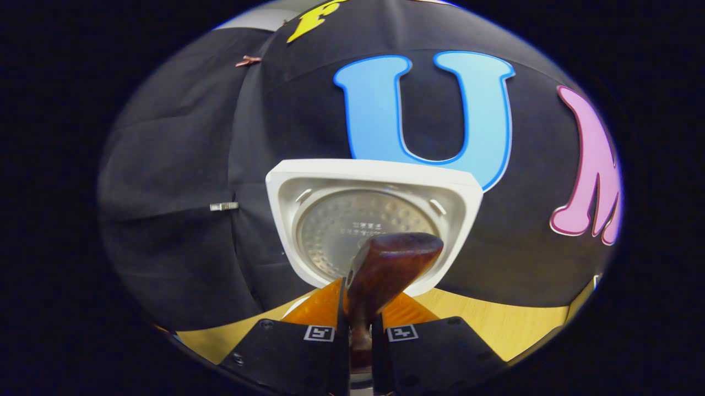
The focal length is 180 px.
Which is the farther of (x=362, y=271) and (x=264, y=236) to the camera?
(x=264, y=236)

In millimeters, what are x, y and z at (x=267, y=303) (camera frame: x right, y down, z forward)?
(-423, 564, 668)

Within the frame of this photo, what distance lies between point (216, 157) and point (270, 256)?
44.6 centimetres

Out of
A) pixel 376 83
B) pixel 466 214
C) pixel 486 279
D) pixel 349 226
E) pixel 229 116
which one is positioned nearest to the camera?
pixel 466 214

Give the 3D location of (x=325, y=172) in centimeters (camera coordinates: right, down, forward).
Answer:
(-2.6, -3.2, 16.1)

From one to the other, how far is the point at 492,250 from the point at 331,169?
32.5 centimetres

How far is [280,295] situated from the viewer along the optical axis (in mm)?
630

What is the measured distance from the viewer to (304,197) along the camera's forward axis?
0.191 metres

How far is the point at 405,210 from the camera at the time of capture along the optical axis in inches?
6.82

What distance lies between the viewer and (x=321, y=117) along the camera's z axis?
12.39 inches

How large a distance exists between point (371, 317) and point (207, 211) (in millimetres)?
676

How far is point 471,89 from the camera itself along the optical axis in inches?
6.13

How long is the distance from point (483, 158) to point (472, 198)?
0.112 m

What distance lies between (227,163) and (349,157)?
0.444 m

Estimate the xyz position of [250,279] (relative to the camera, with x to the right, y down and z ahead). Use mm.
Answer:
(-464, 394, 640)

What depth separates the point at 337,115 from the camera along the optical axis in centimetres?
29.8

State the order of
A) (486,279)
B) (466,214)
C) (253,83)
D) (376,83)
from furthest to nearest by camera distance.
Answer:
(253,83)
(486,279)
(376,83)
(466,214)

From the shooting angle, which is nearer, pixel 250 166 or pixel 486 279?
pixel 486 279

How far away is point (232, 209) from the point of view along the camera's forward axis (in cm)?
55.5

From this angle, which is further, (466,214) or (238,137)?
(238,137)

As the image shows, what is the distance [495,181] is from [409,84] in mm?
212

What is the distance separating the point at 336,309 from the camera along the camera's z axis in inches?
3.50

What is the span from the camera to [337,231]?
8.09 inches
